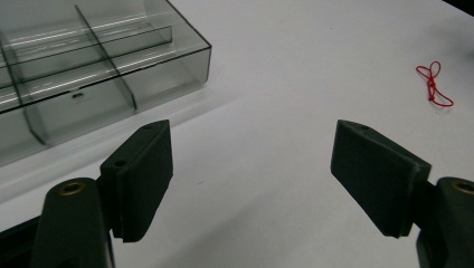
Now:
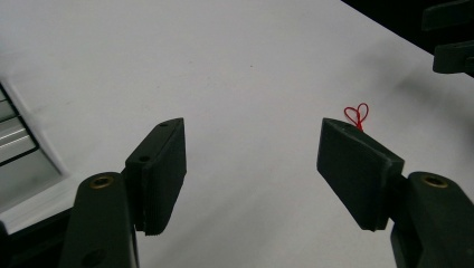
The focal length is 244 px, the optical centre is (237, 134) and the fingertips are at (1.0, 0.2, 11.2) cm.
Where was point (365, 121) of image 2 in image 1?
[437, 77]
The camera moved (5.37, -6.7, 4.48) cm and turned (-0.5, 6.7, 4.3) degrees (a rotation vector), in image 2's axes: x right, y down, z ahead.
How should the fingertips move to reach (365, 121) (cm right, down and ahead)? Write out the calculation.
Same point in image 1: (437, 77)
Lens distortion: small
Without the rotation = (437, 77) rotated by (0.5, -6.7, -4.3) degrees = (389, 67)
Parallax in y = 67 - 121 = -54 px
Pixels from centre = 67 - 134 = -67 px
Depth = (focal length × move down - pixels from centre × move ahead) / parallax = (244 × (-6.7) - (-67) × 4.48) / (-54) = (-1634.8 - (-300.16)) / (-54) = -1334.64 / (-54) = 24.7 cm
Right of the camera ≈ 13.2 cm
Down from the camera ≈ -1.3 cm
From the fingertips = (right, down, depth) - fingertips = (13.2, -1.3, 24.7) - (1.0, 0.2, 11.2) = (12.2, -1.5, 13.5) cm
Between the fingers? no
